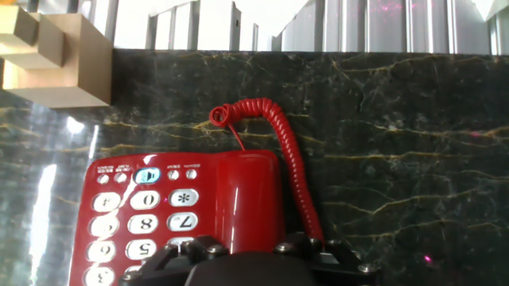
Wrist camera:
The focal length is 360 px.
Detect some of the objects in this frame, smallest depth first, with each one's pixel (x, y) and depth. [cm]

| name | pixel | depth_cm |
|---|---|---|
| wooden block | [17, 28] | 22.8 |
| wooden block | [46, 52] | 25.4 |
| red corded telephone | [133, 207] | 27.6 |
| wooden block | [83, 79] | 27.9 |

